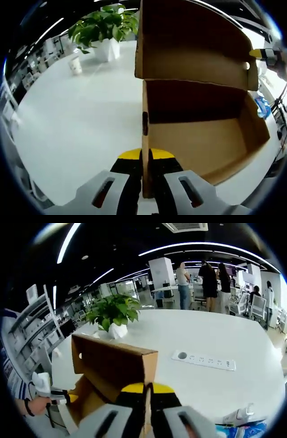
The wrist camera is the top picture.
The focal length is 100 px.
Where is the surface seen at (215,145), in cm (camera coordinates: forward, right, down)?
(14.9, 14.7, 8.3)

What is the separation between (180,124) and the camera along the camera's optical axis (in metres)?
0.188

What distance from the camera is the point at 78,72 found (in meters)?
0.361

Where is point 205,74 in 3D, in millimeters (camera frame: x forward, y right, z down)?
(157, 118, -65)

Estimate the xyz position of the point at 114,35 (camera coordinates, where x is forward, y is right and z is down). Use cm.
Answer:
(25.8, -11.9, -26.0)

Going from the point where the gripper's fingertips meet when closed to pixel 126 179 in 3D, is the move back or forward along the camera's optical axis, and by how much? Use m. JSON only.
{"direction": "back", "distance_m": 0.072}

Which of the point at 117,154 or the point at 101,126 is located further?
the point at 101,126

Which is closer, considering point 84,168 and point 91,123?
point 84,168

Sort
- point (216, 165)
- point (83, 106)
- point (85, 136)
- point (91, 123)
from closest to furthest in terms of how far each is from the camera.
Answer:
point (216, 165), point (85, 136), point (91, 123), point (83, 106)

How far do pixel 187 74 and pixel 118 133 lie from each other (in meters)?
0.179

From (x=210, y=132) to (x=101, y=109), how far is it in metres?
0.271

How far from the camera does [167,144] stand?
162 millimetres

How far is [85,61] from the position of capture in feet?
1.580

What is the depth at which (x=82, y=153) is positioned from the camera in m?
0.149

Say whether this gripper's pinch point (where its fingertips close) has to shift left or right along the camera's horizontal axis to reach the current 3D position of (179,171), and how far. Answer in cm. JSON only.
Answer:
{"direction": "right", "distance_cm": 2.9}

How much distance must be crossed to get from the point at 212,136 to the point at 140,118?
0.169 meters

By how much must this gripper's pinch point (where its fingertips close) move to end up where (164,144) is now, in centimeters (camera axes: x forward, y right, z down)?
(3.9, 3.6, 1.8)

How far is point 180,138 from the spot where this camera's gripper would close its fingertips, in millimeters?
81

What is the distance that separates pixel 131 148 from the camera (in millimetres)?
166

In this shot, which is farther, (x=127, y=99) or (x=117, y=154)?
(x=127, y=99)

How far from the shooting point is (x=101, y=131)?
185 mm

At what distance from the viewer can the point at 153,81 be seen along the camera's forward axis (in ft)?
0.443

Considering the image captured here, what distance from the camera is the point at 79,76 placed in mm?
354

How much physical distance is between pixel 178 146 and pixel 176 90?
102 millimetres

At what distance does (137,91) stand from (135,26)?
0.370 metres

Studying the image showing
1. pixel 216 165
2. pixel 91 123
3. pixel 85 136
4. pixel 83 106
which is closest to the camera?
pixel 216 165

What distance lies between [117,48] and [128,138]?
1.459 ft
